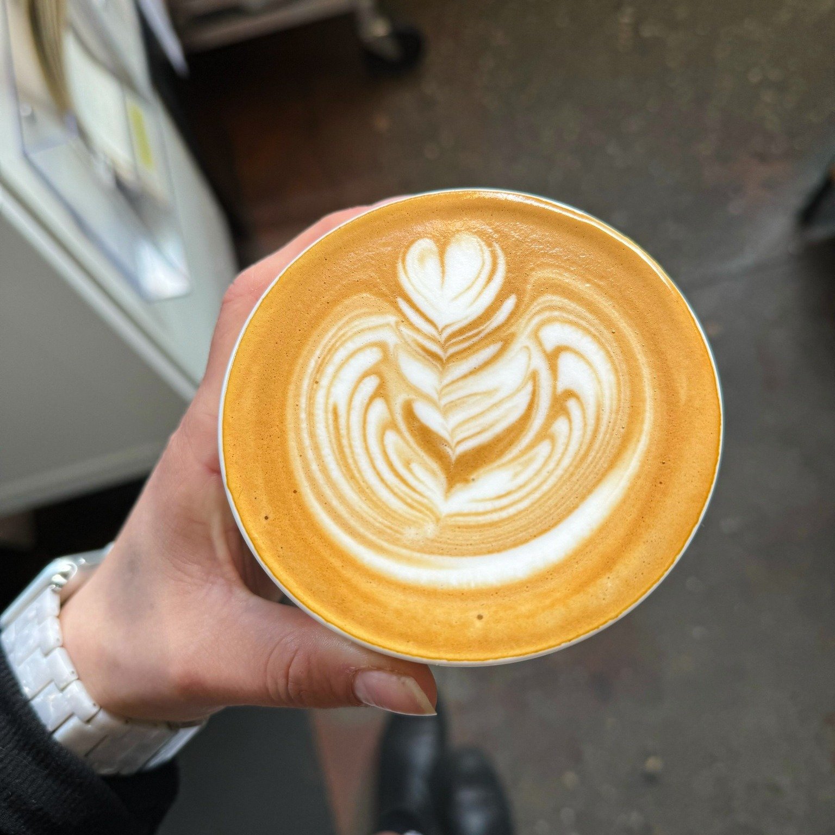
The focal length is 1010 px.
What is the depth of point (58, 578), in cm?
25.4
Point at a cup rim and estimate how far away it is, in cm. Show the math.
Pixel: (505, 658)
Edges: (263, 566), (693, 311)
Apparent span = √((693 − 263)² + (566 − 311)²) = 500 px
True span ≈ 8.7 cm
Distance from the camera = focal length × true span / apparent span = 1010 × 8.7 / 500 = 17.6 cm
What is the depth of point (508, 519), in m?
0.188
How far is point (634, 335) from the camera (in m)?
0.194
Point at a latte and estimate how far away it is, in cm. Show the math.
Pixel: (471, 428)
Edges: (224, 462), (717, 391)
Apparent span = √((717 − 224)² + (462 − 391)²) = 498 px
True span ≈ 9.5 cm
Distance from the camera = focal length × true span / apparent span = 1010 × 9.5 / 498 = 19.3 cm
